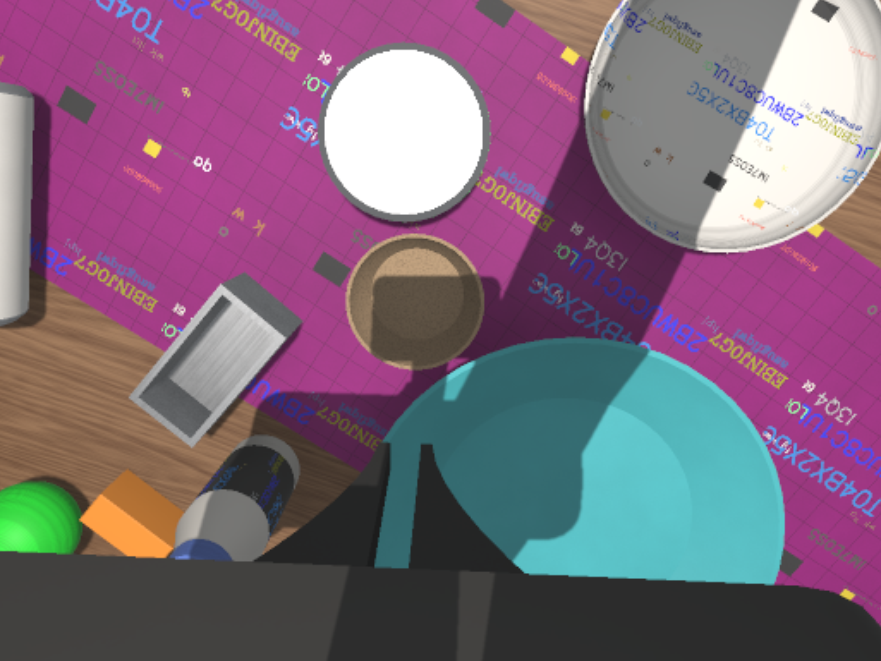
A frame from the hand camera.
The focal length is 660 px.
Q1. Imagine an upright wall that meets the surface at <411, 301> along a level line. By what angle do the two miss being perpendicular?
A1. 0 degrees

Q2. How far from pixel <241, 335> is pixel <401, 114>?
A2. 6 inches

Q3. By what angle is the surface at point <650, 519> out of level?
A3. 0 degrees

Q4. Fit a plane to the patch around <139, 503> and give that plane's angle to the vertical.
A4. 0 degrees

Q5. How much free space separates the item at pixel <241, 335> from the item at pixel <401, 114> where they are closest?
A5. 3 inches

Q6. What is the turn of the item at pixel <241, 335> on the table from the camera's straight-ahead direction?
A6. 38 degrees

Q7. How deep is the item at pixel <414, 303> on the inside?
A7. 1 inch

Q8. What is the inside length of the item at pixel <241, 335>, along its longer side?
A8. 3 inches

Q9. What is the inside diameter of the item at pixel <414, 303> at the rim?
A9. 3 inches

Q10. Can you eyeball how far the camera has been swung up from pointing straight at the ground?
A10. 14 degrees

